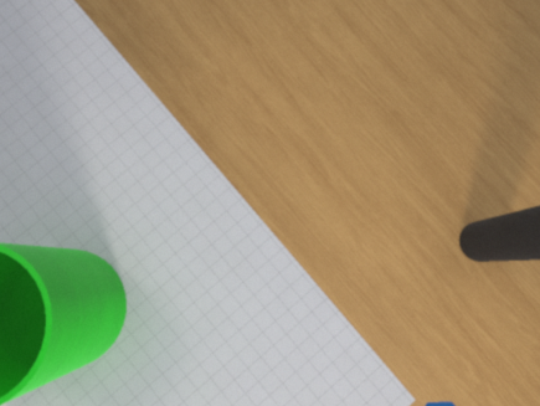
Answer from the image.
Q: Work out which of pixel 374,397 and pixel 422,405 is closer to the camera.
A: pixel 374,397
Q: Report the depth value at pixel 11,27.
A: 34.2 centimetres
Q: When you look at this photo, can you tell me which of the two, pixel 99,149 or pixel 322,45, is positioned farther away from the camera that took it?
A: pixel 322,45
Q: What distance is there between pixel 99,149 and pixel 11,27?
A: 12.1 centimetres
Q: Range to pixel 342,366?
A: 29.1 centimetres
Q: Range to pixel 22,147?
A: 32.7 centimetres
